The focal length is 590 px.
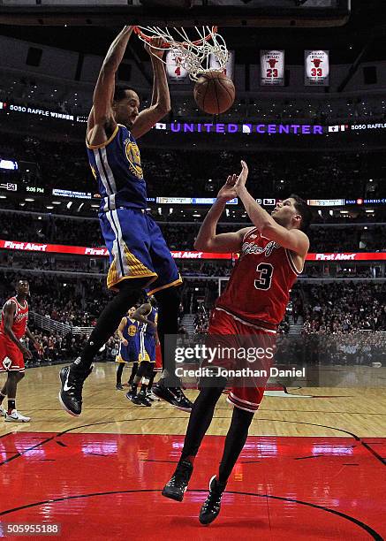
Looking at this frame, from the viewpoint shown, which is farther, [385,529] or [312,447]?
[312,447]

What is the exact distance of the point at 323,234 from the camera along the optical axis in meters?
37.3

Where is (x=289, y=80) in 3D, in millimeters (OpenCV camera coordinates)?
(5892, -11595, 36250)

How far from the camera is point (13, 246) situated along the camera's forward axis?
31.5 meters

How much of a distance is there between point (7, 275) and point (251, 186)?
1578cm

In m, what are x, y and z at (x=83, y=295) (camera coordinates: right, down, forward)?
(-6.53, 1.50, 35.31)

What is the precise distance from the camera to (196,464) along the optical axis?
601 centimetres

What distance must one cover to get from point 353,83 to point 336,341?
22.6 metres

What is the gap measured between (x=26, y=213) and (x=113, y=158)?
33194 millimetres

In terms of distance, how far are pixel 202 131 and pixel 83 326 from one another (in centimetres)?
1489

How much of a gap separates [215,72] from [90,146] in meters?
1.52

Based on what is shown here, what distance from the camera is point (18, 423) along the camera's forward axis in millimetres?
8469

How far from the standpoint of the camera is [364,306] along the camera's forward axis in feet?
109

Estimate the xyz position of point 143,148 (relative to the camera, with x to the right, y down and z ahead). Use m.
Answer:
(-3.10, -7.66, 37.09)

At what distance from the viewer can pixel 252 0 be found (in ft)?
11.7

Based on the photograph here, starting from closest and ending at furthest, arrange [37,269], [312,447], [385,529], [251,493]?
[385,529] → [251,493] → [312,447] → [37,269]

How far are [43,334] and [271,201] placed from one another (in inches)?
619

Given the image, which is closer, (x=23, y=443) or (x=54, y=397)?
(x=23, y=443)

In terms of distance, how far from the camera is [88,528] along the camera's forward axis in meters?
3.91

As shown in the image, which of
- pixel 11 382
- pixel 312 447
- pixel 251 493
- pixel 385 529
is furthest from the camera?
pixel 11 382

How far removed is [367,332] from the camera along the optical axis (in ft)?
67.3

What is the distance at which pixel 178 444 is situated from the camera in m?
7.04

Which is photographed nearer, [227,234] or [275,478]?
[227,234]
